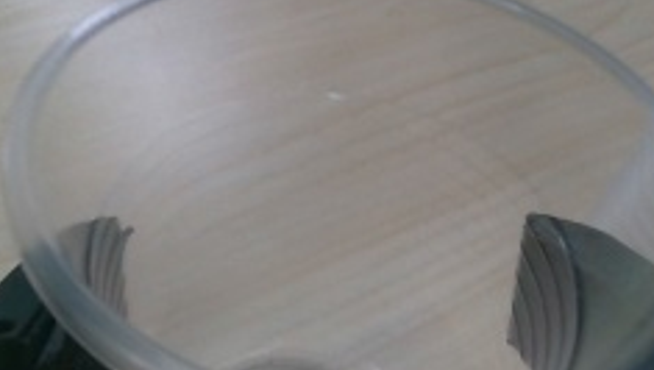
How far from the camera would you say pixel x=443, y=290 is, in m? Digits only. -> 0.169
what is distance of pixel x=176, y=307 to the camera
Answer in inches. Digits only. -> 5.5
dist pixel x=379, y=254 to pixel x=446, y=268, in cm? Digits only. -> 1.9
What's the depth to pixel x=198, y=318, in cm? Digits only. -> 14.4
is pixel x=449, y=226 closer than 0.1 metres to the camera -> No
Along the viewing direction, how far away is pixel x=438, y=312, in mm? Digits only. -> 163
